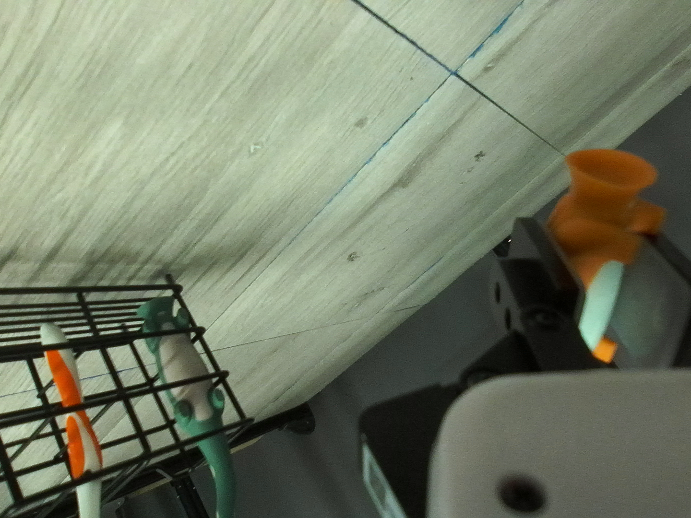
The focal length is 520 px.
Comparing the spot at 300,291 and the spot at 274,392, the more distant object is the spot at 274,392.
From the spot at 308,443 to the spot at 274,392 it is 0.274 m.
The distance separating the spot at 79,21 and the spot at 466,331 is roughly 0.732 m.
